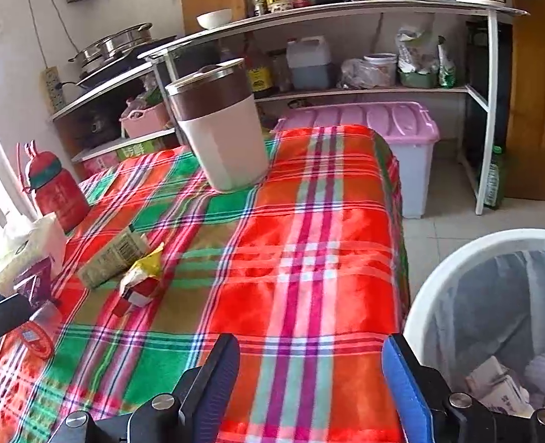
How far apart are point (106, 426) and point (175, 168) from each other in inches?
16.40

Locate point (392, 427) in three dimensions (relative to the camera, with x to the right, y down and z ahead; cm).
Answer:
(5.8, 10.0, 12.0)

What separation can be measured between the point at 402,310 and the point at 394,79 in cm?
108.1

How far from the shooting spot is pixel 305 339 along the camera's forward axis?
175 mm

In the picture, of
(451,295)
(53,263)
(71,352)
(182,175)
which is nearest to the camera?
(451,295)

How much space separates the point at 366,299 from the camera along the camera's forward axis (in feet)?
0.596

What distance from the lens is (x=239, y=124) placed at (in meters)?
0.305

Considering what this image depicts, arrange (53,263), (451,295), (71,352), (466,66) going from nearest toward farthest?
(451,295)
(71,352)
(53,263)
(466,66)

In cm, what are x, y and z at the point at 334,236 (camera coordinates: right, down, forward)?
(4.8, 1.1, 24.0)

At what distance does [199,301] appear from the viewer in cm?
22.0

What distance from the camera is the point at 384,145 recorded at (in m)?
0.441

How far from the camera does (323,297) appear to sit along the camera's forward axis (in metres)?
0.195

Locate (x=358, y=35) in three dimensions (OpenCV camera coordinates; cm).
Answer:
(31.8, -76.8, 107.2)

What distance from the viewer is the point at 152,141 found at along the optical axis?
3.803ft

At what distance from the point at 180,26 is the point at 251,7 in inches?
13.82

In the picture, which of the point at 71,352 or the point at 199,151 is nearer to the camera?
the point at 71,352

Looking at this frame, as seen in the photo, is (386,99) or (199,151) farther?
(386,99)

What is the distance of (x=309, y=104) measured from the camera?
3.991ft

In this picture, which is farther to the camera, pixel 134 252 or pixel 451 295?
pixel 134 252

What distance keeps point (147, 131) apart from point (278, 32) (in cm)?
63.3

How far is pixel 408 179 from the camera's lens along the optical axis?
0.875 m

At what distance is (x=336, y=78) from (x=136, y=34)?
0.837 metres

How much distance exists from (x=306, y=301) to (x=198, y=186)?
0.781ft
